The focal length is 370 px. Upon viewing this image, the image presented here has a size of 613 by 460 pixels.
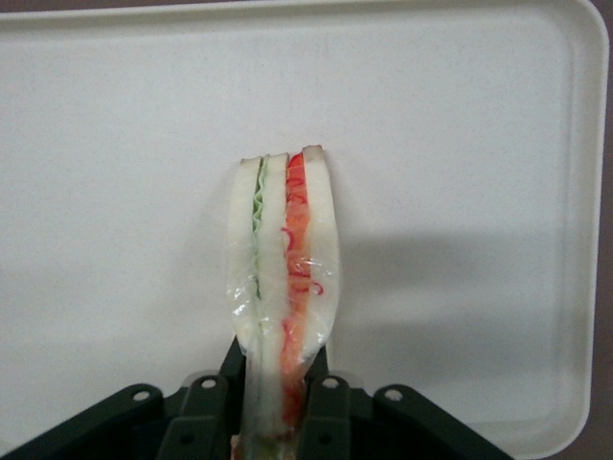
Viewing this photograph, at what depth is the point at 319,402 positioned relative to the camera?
10.7cm

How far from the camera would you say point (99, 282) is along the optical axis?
21.8cm

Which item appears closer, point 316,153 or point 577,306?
point 316,153

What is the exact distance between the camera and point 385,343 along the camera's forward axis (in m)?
0.223

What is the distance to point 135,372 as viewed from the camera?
225mm

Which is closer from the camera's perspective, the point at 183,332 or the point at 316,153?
the point at 316,153

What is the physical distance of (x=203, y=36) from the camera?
20.1 centimetres

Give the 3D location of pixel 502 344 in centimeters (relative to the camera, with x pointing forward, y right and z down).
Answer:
(22.3, 11.7, 6.6)

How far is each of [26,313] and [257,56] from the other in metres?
0.202

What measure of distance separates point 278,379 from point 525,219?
172 mm

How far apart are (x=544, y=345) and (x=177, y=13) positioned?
11.20 inches

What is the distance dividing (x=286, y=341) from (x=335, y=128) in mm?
126

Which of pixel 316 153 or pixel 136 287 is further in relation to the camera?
pixel 136 287

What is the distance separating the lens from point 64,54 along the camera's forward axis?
201 millimetres

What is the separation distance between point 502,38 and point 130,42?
20.3cm

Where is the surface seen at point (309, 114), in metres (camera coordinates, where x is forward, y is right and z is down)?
(0.206, 0.000, -0.067)

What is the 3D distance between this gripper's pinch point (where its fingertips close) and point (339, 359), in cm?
7.1

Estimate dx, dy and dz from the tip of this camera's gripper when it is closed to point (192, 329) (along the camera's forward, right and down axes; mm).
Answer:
(58, -57, 4)

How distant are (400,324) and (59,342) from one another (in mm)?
205

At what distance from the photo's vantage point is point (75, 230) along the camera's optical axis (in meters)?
0.214

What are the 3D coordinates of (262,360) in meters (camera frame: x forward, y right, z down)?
(0.127, -0.016, 0.043)

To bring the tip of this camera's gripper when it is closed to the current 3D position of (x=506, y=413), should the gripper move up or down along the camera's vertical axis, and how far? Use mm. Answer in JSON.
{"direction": "down", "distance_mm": 58}

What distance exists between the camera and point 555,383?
22.6 cm

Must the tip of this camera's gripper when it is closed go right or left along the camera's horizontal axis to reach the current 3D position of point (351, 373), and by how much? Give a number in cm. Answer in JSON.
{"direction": "right", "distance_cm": 3.8}

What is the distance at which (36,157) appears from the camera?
0.208m
